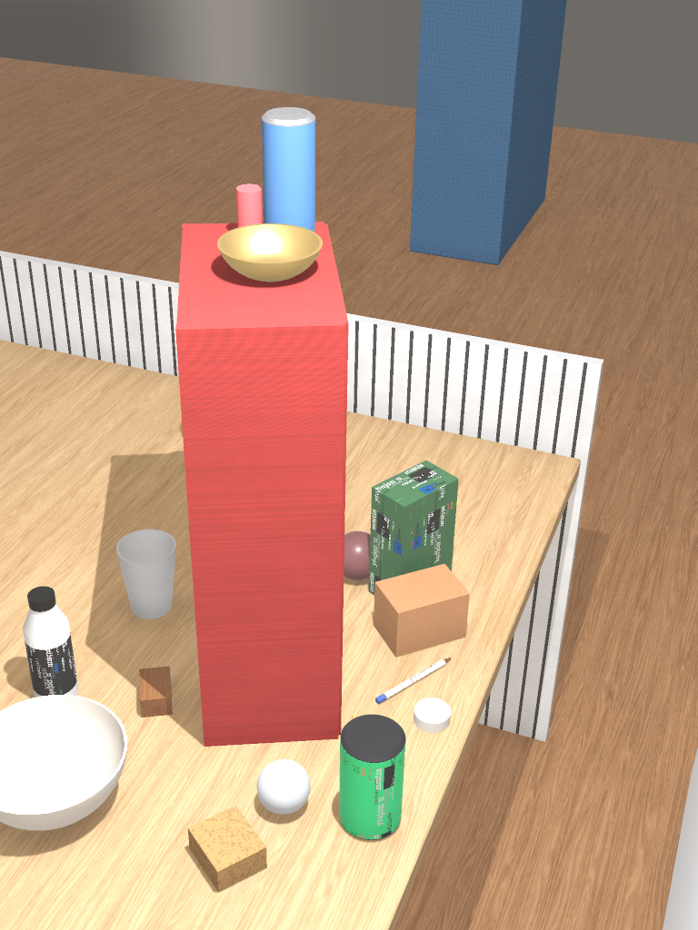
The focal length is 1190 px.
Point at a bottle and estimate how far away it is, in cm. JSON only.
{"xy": [49, 646], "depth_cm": 134.0}
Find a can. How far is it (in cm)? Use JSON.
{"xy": [371, 776], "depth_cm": 117.7}
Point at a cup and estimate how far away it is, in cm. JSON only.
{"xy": [150, 577], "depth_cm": 147.7}
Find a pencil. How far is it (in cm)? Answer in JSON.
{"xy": [411, 680], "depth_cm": 142.5}
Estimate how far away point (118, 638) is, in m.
1.490
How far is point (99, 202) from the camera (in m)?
4.526
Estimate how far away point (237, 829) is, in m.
1.200
